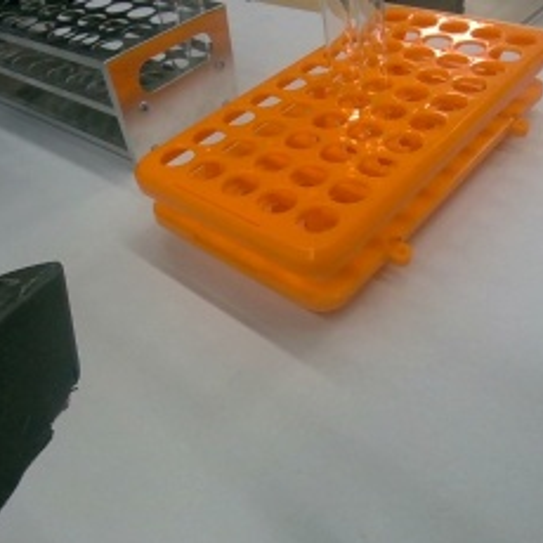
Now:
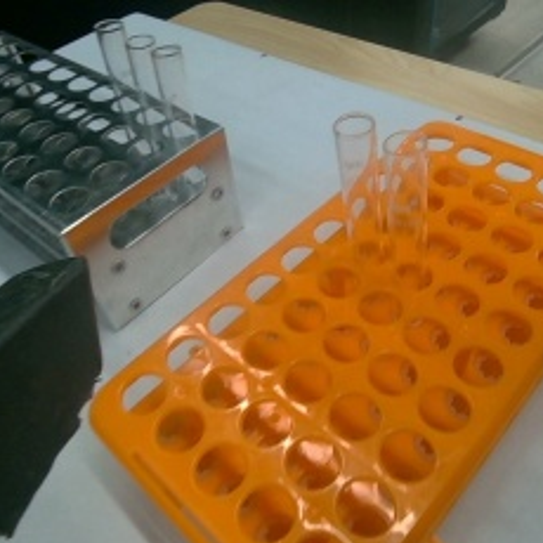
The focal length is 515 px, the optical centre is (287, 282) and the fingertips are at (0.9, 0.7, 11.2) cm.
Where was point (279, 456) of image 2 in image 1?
[284, 174]
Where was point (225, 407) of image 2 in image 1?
[242, 157]
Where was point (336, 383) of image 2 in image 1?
[323, 138]
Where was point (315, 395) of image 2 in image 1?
[308, 148]
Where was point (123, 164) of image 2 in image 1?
[147, 27]
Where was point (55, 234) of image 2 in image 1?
[98, 67]
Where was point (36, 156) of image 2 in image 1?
[74, 27]
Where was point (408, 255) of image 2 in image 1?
[373, 76]
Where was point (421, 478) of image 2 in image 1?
[385, 175]
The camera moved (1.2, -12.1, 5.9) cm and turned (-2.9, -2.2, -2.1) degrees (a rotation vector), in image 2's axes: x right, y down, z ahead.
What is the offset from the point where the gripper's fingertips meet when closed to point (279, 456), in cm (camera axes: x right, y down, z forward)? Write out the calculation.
Match in image 1: (284, 174)
Lens distortion: small
Without the rotation = (284, 174) rotated by (2.9, 2.2, 2.1) degrees = (308, 147)
Parallax in y = 147 - 456 = -309 px
Pixels from centre = 147 - 282 = -135 px
Depth = (focal length * move down - pixels from centre * move ahead) / parallax = (515 * (-12.1) - (-135) * 5.9) / (-309) = (-6231.5 - (-796.5)) / (-309) = -5435 / (-309) = 17.6 cm
Right of the camera = (x - centre x) * depth / focal length = (279 - 287) * 17.6 / 515 = -0.3 cm
Down from the camera = (y - centre y) * depth / focal length = (456 - 282) * 17.6 / 515 = 5.9 cm
From the fingertips = (right, down, depth) - fingertips = (-0.3, 5.9, 17.6) - (0.9, 0.7, 11.2) = (-1.2, 5.2, 6.4) cm
Between the fingers? no
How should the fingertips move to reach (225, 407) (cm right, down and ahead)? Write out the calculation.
Match in image 1: (242, 157)
Lens distortion: small
Without the rotation = (242, 157) rotated by (2.9, 2.2, 2.1) degrees = (267, 128)
Parallax in y = 128 - 407 = -279 px
Pixels from centre = 128 - 282 = -154 px
Depth = (focal length * move down - pixels from centre * move ahead) / parallax = (515 * (-12.1) - (-154) * 5.9) / (-279) = (-6231.5 - (-908.6)) / (-279) = -5322.9 / (-279) = 19.1 cm
Right of the camera = (x - centre x) * depth / focal length = (225 - 287) * 19.1 / 515 = -2.3 cm
Down from the camera = (y - centre y) * depth / focal length = (407 - 282) * 19.1 / 515 = 4.6 cm
From the fingertips = (right, down, depth) - fingertips = (-2.3, 4.6, 19.1) - (0.9, 0.7, 11.2) = (-3.2, 3.9, 7.9) cm
Between the fingers? no
